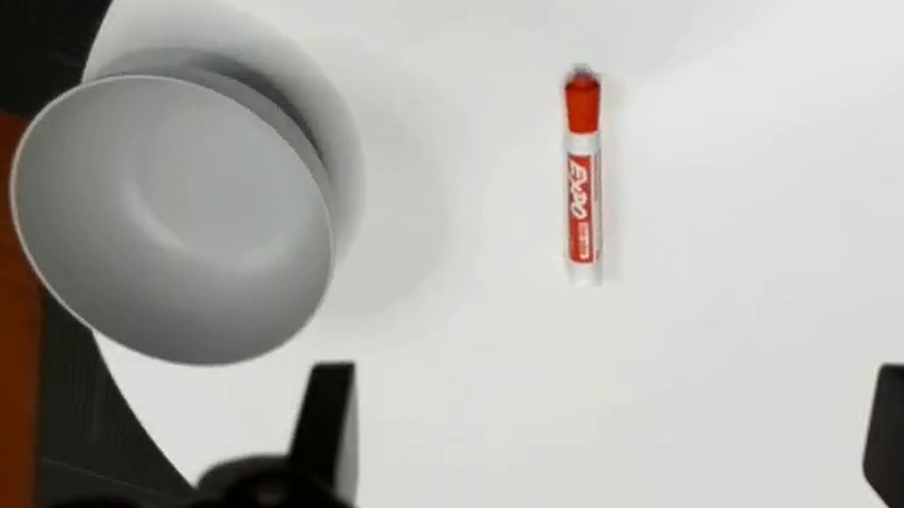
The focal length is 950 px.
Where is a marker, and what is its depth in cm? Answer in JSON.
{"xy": [582, 92], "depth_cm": 48.0}
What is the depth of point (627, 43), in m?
0.473
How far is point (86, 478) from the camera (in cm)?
170.2
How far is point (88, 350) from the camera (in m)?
1.539
